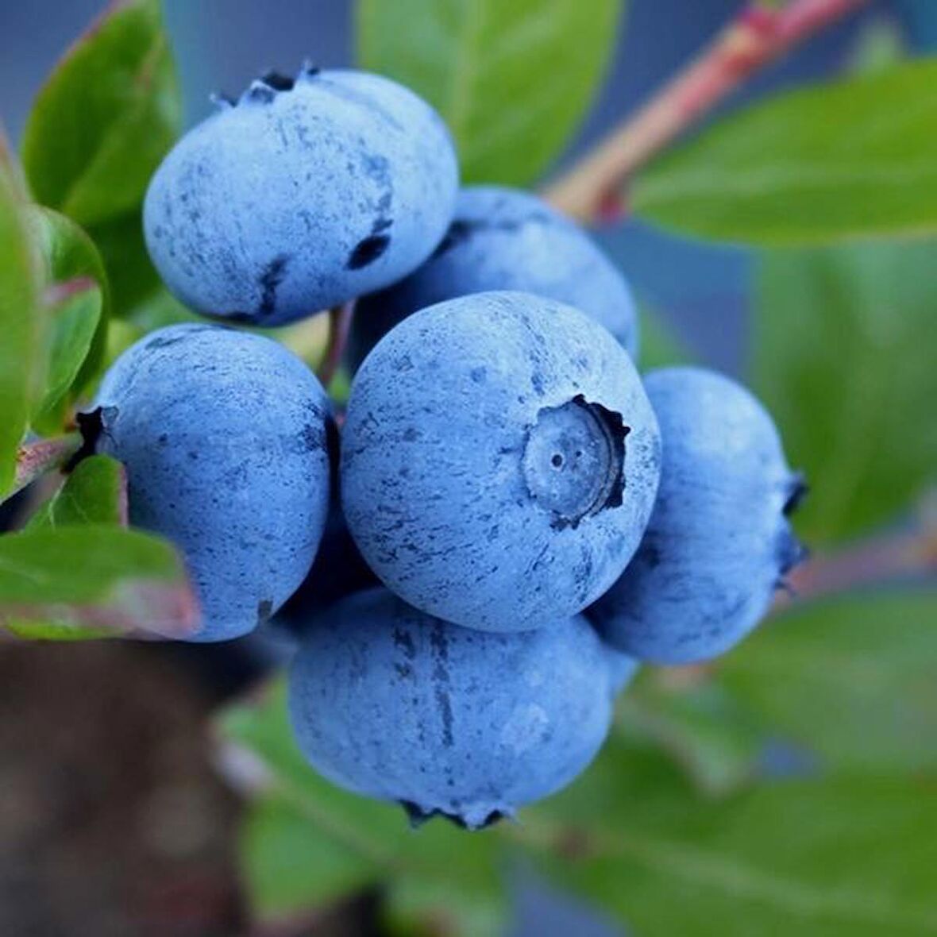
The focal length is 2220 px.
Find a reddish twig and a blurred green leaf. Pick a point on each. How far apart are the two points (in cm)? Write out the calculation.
Reddish twig: at (336, 341), depth ≈ 11.9 cm
Blurred green leaf: at (71, 327), depth ≈ 10.4 cm
Offset across the image ≈ 1.2 cm
Depth offset = 11.9 − 10.4 = 1.5 cm
Straight-line distance = √(offset across the image² + depth offset²) = √(1.2² + 1.5²) = 1.9 cm
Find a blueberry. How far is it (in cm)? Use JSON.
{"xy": [499, 461], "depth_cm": 9.9}
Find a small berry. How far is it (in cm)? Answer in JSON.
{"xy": [223, 462], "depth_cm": 10.1}
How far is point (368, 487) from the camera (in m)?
0.101
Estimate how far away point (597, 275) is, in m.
0.121
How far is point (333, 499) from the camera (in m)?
0.108
